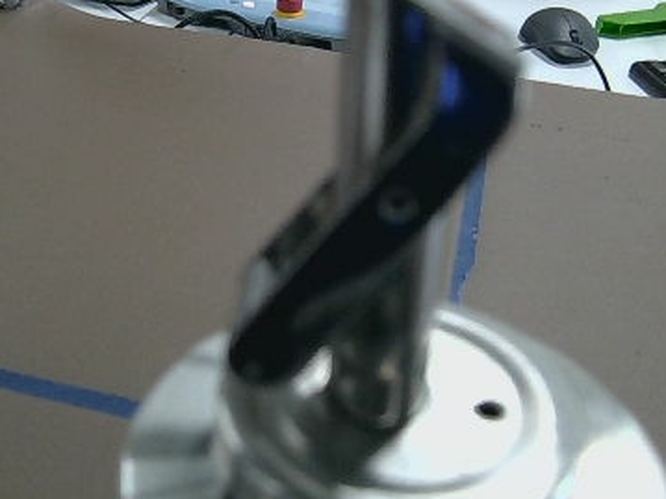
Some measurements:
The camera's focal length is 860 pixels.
Q: How far into the scene is the point at (433, 114), counting from the camera, in cm? Format: JSON
A: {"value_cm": 12.2}
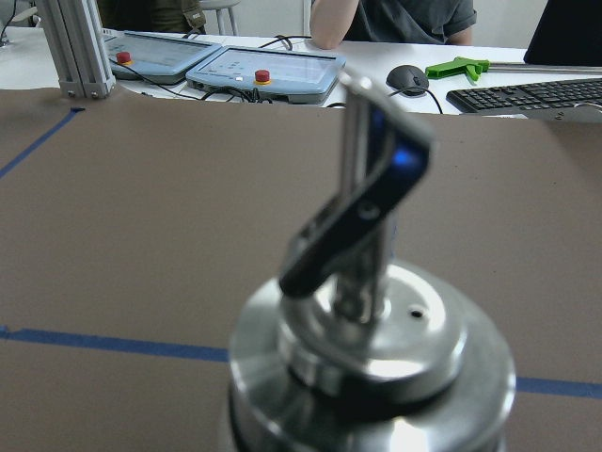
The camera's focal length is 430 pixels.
Q: How far into the scene is the point at (570, 405), counting from the camera, in cm? Format: JSON
A: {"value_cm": 25.9}
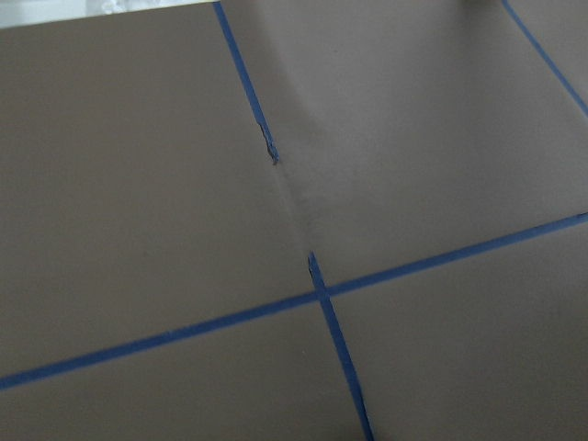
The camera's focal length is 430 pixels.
Q: How far into the scene is the point at (148, 202), counting from the camera, in cm? Format: JSON
A: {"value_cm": 41.6}
